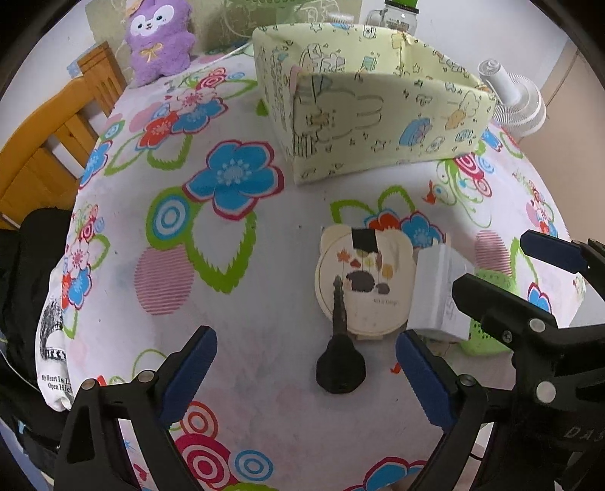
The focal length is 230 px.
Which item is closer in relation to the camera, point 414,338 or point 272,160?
point 414,338

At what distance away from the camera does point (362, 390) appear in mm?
133

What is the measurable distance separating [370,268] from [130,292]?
7.25 inches

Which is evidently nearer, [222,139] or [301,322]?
[301,322]

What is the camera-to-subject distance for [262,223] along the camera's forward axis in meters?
0.17

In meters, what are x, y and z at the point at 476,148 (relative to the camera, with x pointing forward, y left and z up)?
(0.220, -0.231, 0.156)

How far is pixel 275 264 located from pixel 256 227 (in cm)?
3.2

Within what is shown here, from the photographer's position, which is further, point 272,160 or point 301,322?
point 272,160

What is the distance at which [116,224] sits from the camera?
164 millimetres

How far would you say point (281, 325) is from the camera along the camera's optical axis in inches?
5.71

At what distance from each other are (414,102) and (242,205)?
149 millimetres

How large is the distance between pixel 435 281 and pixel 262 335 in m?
0.11

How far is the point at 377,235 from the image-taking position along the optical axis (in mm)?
158

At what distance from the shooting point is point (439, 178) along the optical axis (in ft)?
0.63

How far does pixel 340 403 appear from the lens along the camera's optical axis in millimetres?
130

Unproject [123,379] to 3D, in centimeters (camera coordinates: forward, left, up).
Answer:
(12.3, 14.2, -9.1)

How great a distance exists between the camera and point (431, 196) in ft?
0.61

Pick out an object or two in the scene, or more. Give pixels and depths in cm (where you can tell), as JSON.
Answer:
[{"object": "cream bear-shaped coaster", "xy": [365, 286], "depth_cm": 14.6}, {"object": "wooden chair", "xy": [39, 133]}, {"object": "black key", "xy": [339, 351], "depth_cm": 13.0}]
